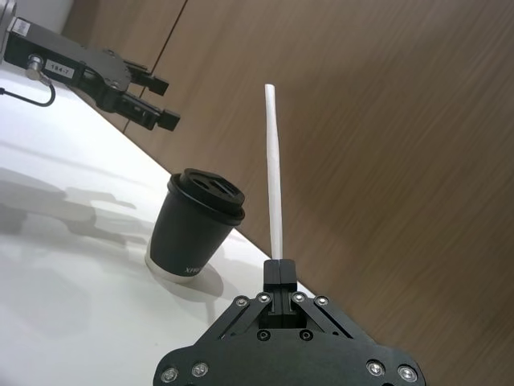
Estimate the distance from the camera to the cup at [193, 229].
about 30.5 centimetres
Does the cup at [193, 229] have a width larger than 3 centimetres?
yes
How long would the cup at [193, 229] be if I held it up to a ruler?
about 12.1 centimetres
